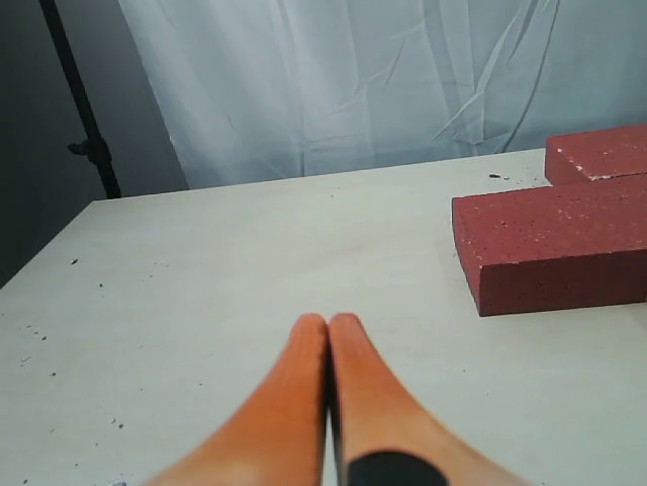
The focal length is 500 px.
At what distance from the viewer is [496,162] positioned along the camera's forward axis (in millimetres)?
649

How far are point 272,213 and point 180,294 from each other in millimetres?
169

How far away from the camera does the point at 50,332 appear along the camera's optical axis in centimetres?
47.4

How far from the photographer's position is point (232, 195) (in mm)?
687

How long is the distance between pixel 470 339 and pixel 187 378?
0.727 ft

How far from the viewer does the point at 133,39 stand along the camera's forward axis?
2.321ft

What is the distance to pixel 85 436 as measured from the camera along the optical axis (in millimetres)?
359

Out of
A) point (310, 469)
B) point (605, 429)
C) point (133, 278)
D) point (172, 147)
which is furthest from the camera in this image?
point (172, 147)

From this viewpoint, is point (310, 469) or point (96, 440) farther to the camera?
point (96, 440)

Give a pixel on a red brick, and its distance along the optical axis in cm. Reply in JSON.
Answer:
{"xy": [555, 248], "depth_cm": 38.3}

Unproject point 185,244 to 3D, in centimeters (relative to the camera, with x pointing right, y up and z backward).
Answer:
(-16.0, -2.8, -58.6)

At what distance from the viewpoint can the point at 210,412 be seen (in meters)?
0.360

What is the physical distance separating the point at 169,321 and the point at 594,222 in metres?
0.376

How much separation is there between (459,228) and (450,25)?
0.326 m

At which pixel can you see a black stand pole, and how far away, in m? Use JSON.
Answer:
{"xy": [87, 123], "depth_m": 0.742}

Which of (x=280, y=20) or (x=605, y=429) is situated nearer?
(x=605, y=429)

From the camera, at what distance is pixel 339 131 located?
729 mm

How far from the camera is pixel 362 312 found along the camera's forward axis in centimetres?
42.9

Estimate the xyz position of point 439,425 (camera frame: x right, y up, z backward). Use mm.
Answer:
(17, -30, -74)
